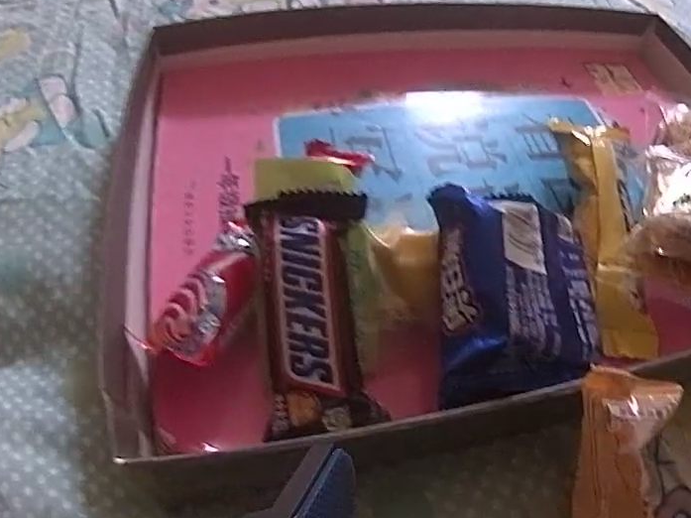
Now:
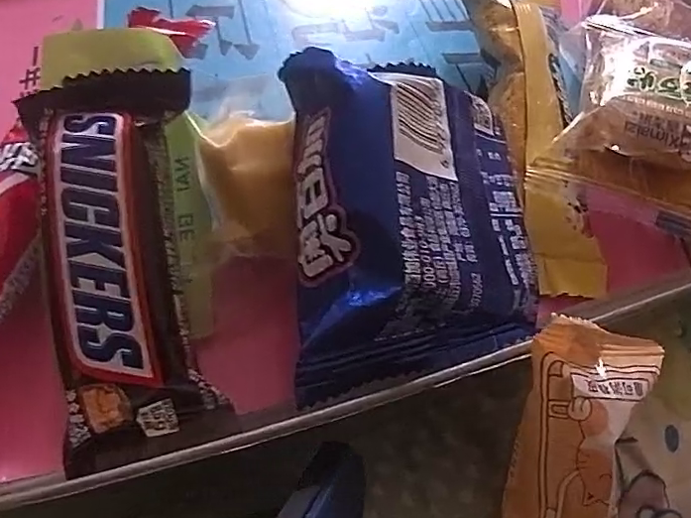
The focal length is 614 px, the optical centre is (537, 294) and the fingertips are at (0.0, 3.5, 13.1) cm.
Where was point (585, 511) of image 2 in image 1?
[626, 499]
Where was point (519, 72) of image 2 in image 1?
[594, 195]
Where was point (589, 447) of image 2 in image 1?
[622, 452]
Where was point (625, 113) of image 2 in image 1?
[667, 225]
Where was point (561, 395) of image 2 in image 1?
[602, 418]
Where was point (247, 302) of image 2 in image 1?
[404, 345]
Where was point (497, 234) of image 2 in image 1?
[573, 310]
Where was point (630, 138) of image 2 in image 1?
[670, 243]
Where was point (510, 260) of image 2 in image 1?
[581, 327]
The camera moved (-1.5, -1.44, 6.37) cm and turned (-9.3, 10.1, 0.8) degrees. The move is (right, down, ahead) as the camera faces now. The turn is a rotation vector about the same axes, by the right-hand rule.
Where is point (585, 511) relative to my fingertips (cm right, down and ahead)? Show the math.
In image 1: (626, 499)
Lens distortion: small
Corrected for the turn = (626, 499) rotated by (9.3, -10.1, -0.8) degrees = (518, 391)
Parallax in y = 391 - 511 = -120 px
Pixels from centre = 391 - 294 = 97 px
Depth = (focal length * move down - pixels from centre * move ahead) / parallax = (614 * (-1.44) - 97 * 6.37) / (-120) = (-884.16 - 617.89) / (-120) = -1502.05 / (-120) = 12.5 cm
Right of the camera: about 1.0 cm
Down from the camera: about 4.6 cm
From the fingertips = (right, down, depth) - fingertips = (1.0, 4.6, 12.5) - (0.0, 3.5, 13.1) = (1.0, 1.1, -0.6) cm
Would closing now pinch that exact spot? yes
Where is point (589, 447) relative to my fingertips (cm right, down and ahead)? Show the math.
In image 1: (622, 452)
Lens distortion: small
Corrected for the turn = (622, 452) rotated by (9.3, -10.1, -0.8) degrees = (514, 348)
Parallax in y = 348 - 447 = -99 px
Pixels from centre = 348 - 294 = 54 px
Depth = (focal length * move down - pixels from centre * move ahead) / parallax = (614 * (-1.44) - 54 * 6.37) / (-99) = (-884.16 - 343.98) / (-99) = -1228.14 / (-99) = 12.4 cm
Right of the camera = (x - centre x) * depth / focal length = (589 - 537) * 12.4 / 614 = 1.1 cm
Down from the camera = (y - centre y) * depth / focal length = (447 - 294) * 12.4 / 614 = 3.1 cm
From the fingertips = (right, down, depth) - fingertips = (1.1, 3.1, 12.4) - (0.0, 3.5, 13.1) = (1.1, -0.4, -0.7) cm
Would closing now pinch that exact spot? yes
